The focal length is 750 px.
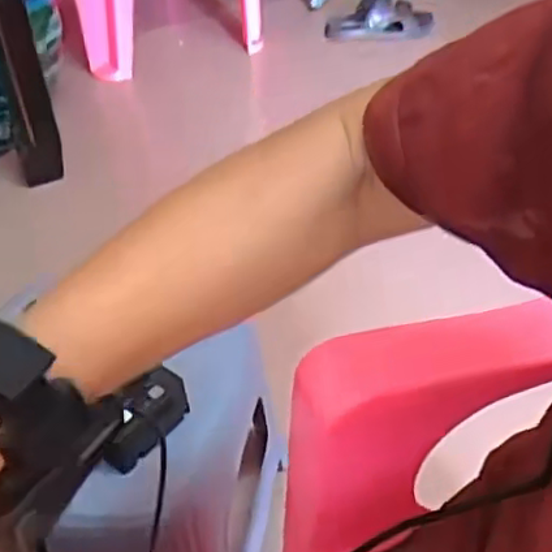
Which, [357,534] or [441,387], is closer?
[441,387]

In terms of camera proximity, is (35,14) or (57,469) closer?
(57,469)

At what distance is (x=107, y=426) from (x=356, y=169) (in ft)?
0.524

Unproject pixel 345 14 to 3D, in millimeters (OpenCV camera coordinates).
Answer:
(163, -611, 1726)

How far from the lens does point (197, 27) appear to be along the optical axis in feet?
5.617

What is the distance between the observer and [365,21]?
5.553 feet

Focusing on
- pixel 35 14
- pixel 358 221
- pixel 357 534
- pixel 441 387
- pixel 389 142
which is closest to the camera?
pixel 389 142

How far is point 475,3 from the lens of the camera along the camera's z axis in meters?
1.811

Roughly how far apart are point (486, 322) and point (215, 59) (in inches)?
53.38

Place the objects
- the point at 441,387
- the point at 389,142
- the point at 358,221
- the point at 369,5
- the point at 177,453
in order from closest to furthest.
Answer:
1. the point at 389,142
2. the point at 358,221
3. the point at 441,387
4. the point at 177,453
5. the point at 369,5

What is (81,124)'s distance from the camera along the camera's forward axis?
151.9 cm

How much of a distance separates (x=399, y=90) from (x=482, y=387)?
0.227m

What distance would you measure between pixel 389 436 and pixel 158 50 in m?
1.372

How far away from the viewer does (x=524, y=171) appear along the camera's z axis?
0.280 meters

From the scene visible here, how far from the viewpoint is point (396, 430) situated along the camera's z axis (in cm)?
46.7

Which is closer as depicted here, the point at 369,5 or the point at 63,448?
the point at 63,448

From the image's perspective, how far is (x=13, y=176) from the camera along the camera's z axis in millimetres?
1464

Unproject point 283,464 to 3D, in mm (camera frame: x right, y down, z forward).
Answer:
(10, 229, 936)

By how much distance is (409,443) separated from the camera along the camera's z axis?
1.594 ft

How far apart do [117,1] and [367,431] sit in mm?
1283

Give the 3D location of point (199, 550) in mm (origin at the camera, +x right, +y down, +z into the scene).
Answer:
(-69, 254, 724)

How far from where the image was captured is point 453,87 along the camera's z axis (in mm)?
298
